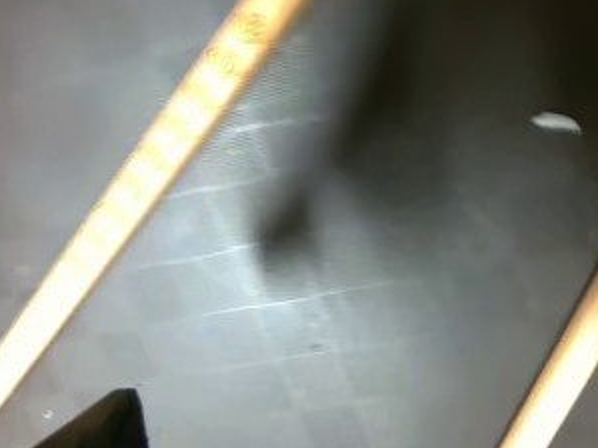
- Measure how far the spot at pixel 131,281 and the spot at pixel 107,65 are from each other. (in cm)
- 4.2 cm
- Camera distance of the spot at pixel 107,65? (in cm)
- 11.6 cm
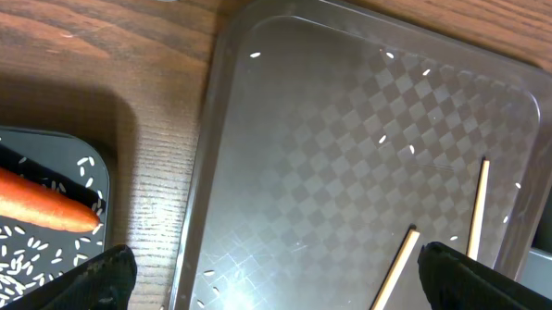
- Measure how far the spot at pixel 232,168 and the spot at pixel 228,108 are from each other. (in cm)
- 4.2 cm
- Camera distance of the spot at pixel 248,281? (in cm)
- 22.9 cm
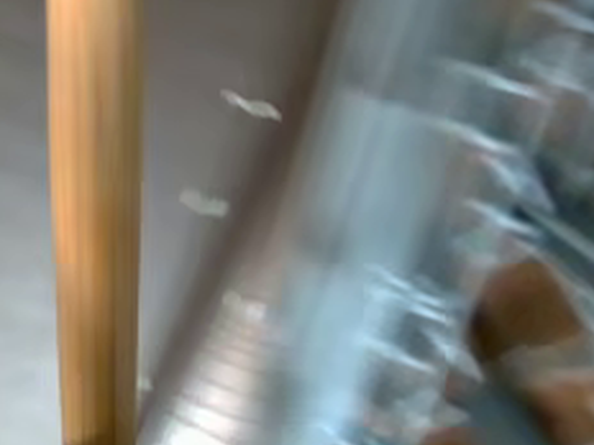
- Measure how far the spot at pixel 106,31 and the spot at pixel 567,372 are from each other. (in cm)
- 23.1 cm
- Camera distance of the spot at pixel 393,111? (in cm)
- 25.2 cm
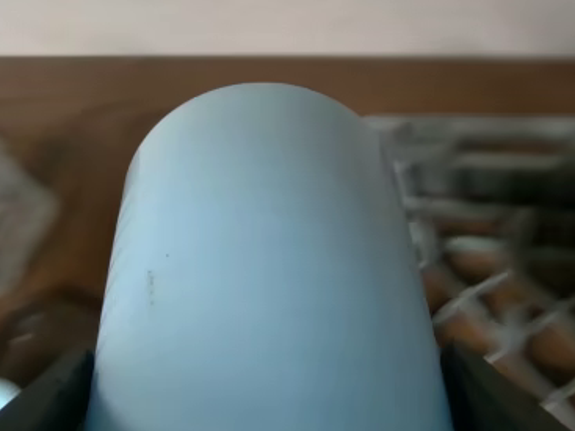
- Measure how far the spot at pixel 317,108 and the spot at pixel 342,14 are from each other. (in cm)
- 37.2 cm
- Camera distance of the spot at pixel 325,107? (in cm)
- 10.9 cm
